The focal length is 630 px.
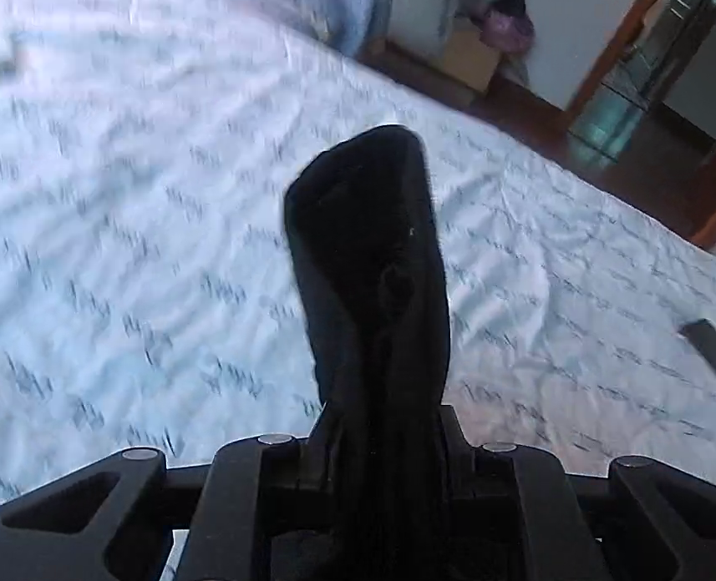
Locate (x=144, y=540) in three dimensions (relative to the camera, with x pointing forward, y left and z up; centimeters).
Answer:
(8.1, 3.1, -3.6)

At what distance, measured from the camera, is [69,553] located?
0.066 meters

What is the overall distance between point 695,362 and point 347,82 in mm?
523

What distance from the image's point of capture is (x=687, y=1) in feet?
11.516

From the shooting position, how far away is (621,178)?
2.755 metres

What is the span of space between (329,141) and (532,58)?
7.235 feet

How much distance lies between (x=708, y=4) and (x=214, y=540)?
449.6 centimetres

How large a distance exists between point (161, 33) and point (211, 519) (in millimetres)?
686

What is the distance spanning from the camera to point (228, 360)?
0.382 meters

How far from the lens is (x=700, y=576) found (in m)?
0.059

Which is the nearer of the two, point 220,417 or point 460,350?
point 220,417

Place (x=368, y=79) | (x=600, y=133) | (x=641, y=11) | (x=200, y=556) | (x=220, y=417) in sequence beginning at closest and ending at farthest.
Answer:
(x=200, y=556) → (x=220, y=417) → (x=368, y=79) → (x=641, y=11) → (x=600, y=133)

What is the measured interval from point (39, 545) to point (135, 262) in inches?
14.13

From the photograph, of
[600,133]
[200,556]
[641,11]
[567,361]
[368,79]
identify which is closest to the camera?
[200,556]

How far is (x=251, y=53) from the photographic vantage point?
696 mm

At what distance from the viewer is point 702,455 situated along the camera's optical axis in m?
0.487

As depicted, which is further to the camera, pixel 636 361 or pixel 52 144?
pixel 636 361

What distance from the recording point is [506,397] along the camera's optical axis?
454mm

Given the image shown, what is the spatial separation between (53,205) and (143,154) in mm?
106

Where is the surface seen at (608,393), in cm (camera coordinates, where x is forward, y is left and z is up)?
(50.3, -21.5, -9.1)

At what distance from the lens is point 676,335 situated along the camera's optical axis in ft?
2.031

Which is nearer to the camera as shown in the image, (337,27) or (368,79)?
(368,79)

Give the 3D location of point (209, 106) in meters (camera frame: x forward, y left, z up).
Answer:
(0.578, 0.147, 0.178)
